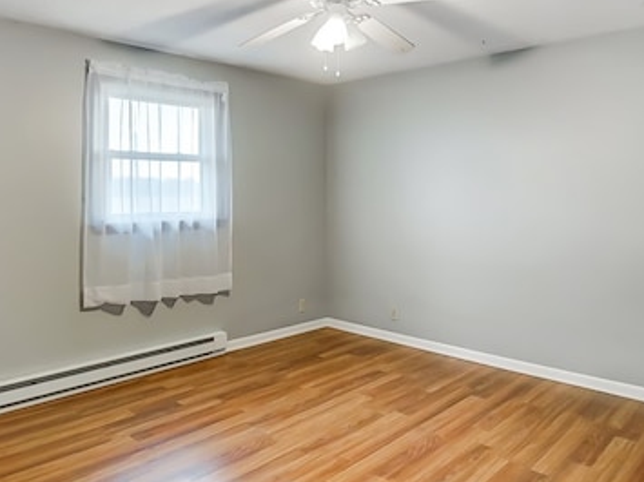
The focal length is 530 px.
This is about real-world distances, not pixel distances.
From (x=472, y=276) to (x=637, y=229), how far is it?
124 cm

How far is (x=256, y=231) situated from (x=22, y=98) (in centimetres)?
205

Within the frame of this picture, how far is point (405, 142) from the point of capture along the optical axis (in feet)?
15.0

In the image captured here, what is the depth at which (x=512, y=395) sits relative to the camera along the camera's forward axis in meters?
3.48

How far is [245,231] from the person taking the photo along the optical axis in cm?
461

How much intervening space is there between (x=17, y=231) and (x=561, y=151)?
364cm

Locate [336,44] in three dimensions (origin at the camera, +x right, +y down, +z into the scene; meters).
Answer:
(0.08, -1.02, 2.70)

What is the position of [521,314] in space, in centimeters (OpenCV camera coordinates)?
(149, 54, 392)

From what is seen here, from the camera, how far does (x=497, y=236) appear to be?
13.2ft

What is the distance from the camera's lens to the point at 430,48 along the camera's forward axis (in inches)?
150

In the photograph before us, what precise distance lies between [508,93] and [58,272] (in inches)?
134

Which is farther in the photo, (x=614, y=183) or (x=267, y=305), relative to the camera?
(x=267, y=305)

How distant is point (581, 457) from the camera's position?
267 cm

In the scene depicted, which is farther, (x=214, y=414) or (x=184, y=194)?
(x=184, y=194)

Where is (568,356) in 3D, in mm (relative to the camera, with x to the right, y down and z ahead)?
(1730, 800, 3704)

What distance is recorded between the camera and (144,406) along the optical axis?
132 inches

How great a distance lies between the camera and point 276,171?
480cm

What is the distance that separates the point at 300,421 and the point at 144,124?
2.34 metres

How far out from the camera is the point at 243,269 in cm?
462

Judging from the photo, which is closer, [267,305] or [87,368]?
[87,368]

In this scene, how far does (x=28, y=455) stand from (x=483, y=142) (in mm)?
3551

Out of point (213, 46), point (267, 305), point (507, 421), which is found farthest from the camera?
point (267, 305)

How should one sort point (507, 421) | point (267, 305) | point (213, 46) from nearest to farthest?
point (507, 421) < point (213, 46) < point (267, 305)
